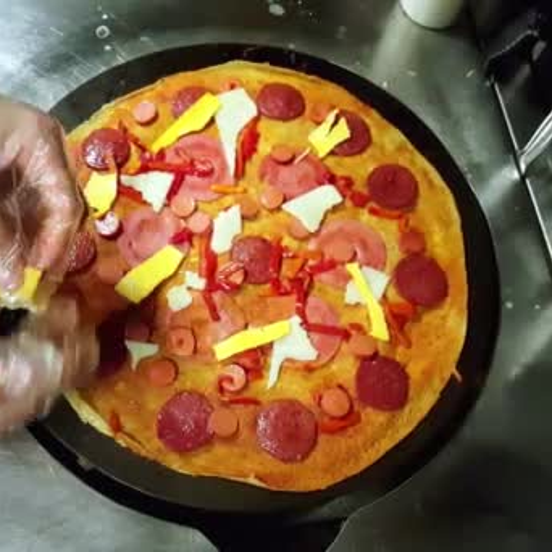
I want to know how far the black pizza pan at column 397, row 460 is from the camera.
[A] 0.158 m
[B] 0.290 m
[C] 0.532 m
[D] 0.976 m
[D] 0.976 m
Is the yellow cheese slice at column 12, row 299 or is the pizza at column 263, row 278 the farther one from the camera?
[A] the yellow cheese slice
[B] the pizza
[B] the pizza
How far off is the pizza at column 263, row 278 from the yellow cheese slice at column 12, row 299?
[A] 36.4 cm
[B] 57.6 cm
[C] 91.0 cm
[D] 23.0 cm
[D] 23.0 cm
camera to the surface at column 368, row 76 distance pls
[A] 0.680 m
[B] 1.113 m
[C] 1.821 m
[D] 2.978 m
[B] 1.113 m
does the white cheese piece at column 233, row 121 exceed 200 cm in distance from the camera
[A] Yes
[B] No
[B] No
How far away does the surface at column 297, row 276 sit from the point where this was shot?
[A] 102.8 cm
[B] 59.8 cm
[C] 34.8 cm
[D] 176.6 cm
[A] 102.8 cm
